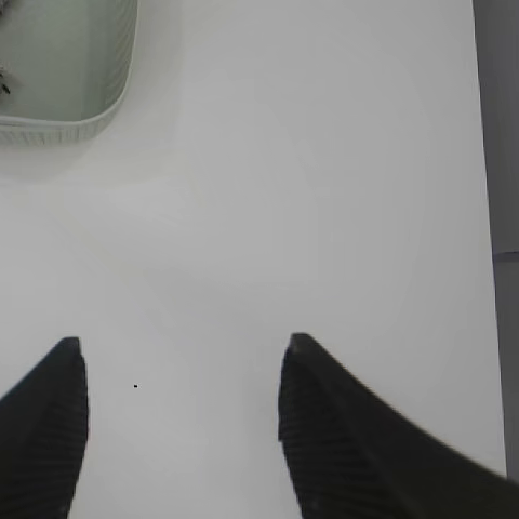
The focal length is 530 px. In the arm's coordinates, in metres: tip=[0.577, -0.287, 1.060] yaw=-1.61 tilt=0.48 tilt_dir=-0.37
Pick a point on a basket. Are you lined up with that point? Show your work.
Basket: at (63, 51)
Where the gripper would land: (113, 281)
Offset right in the picture: about -0.036 m
Offset up in the picture: about 0.174 m
Picture right, in the arm's axes = (cos(yaw), sin(yaw)) = (cos(-1.61), sin(-1.61)) = (-0.039, -0.999)
Picture up, in the arm's axes = (-sin(yaw), cos(yaw)) = (0.999, -0.039)
Move = offset right * picture right + offset up * picture up = -0.036 * (-0.039, -0.999) + 0.174 * (0.999, -0.039) = (0.175, 0.029) m
Target = tip + move = (0.577, -0.287) + (0.175, 0.029) = (0.752, -0.258) m
Length of the move = sqrt(0.175^2 + 0.029^2) = 0.177 m
Lined up (within 0.02 m)? 0.177 >= 0.02, so no
